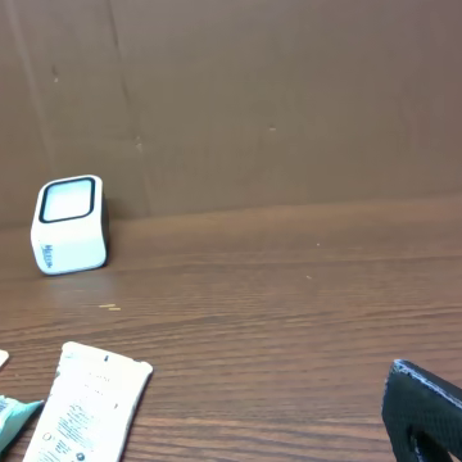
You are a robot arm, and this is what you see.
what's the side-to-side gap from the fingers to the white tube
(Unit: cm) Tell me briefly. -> Looks like 6.5 cm to the left.
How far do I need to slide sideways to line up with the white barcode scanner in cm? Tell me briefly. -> From here, 14.0 cm to the left.
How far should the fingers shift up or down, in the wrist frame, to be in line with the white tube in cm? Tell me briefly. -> A correction of 15.9 cm down.
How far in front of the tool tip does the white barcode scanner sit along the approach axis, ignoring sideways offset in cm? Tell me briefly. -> 39.9 cm from the fingertips.
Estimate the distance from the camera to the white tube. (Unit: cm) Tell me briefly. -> 29.1 cm or so.
